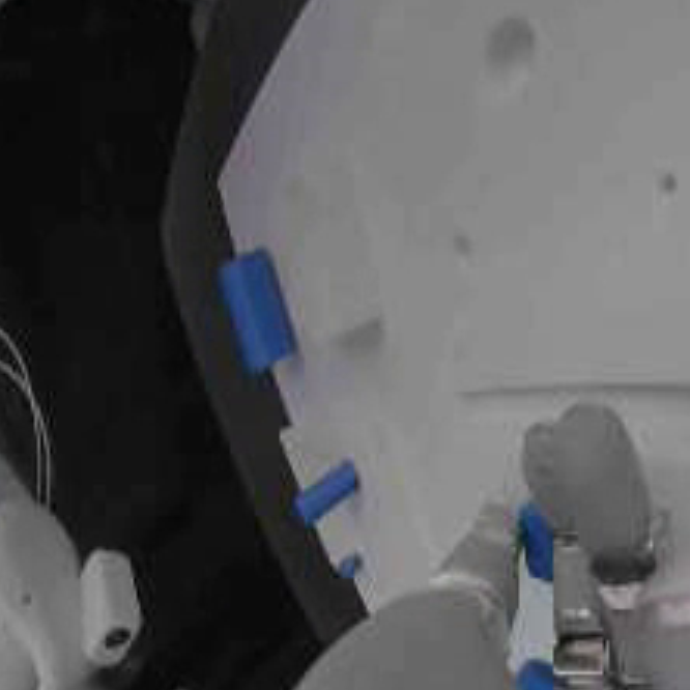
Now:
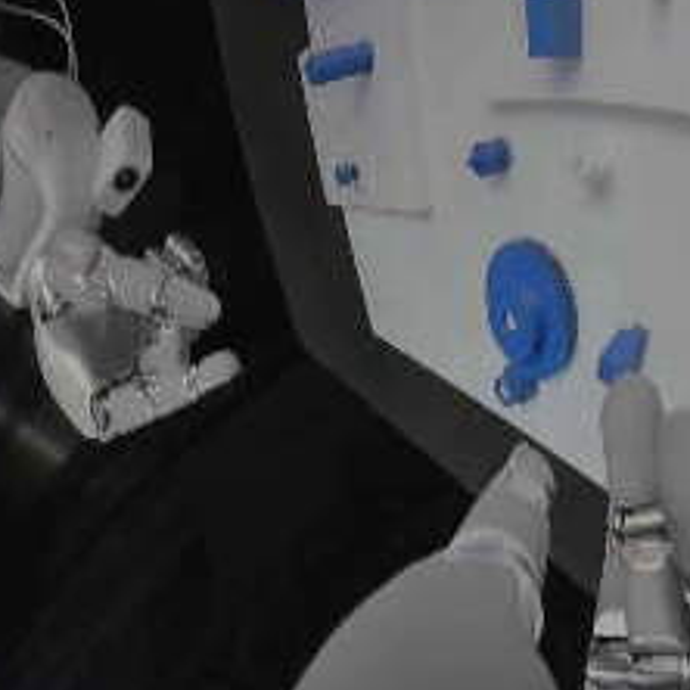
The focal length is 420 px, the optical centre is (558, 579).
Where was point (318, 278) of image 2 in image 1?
[328, 605]
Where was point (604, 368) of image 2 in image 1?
out of view
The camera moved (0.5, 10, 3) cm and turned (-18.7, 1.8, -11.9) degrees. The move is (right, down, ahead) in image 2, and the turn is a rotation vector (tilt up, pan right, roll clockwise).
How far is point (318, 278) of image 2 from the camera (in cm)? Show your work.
In image 1: (328, 605)
Lens distortion: too large to triangulate
Depth by eye: about 38.7 cm
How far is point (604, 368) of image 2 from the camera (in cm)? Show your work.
In image 1: out of view, so can't triangulate
Depth by eye: about 16.2 cm
